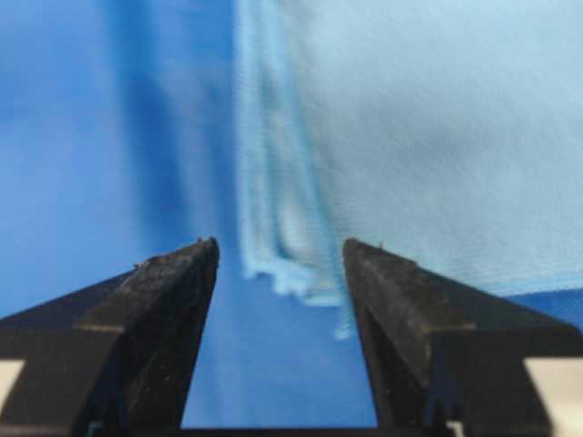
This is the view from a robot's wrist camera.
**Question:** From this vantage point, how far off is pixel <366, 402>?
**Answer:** 22.1 cm

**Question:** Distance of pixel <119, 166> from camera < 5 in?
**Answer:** no

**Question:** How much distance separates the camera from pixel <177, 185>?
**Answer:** 23.5 cm

